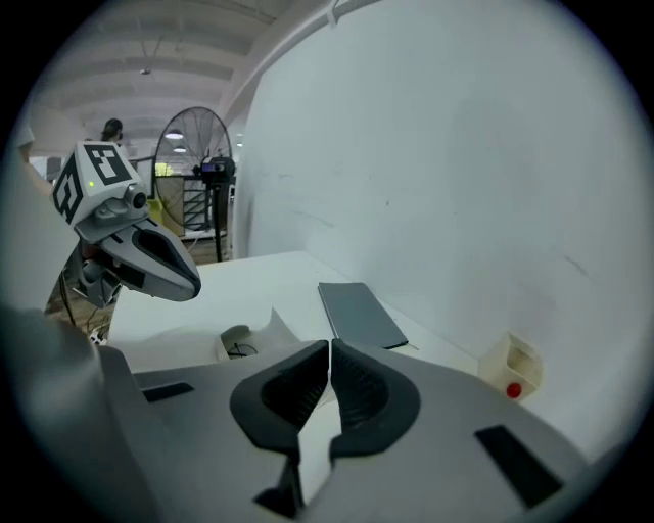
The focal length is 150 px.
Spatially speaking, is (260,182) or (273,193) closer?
(273,193)

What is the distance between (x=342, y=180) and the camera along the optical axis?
19.28 inches

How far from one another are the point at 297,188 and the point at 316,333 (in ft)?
2.011

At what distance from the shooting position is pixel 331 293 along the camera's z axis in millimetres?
403

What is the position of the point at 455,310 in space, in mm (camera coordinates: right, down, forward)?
(315, 118, 312)

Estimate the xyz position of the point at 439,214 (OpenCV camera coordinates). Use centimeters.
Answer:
(26.5, -11.6, 31.3)

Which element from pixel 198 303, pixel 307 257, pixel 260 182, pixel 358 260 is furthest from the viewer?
pixel 260 182

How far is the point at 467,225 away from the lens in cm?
27.5

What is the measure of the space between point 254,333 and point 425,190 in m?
0.495

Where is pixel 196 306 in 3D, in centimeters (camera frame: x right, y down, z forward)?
(-28.2, 9.5, 26.6)

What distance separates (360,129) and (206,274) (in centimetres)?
65.0

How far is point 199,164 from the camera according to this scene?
685 millimetres

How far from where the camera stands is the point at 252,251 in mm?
1133

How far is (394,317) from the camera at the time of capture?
1.286 ft

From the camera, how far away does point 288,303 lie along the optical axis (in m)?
0.355

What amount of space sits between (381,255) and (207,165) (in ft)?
3.503

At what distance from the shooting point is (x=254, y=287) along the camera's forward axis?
0.377m

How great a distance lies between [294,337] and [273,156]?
96.5 centimetres

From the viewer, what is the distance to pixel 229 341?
8.63 inches

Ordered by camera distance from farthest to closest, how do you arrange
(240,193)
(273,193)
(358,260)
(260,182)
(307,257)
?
(240,193) → (260,182) → (273,193) → (307,257) → (358,260)

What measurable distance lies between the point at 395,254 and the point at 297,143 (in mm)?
677

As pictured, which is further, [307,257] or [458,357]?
[307,257]

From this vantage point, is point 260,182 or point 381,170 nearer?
point 381,170
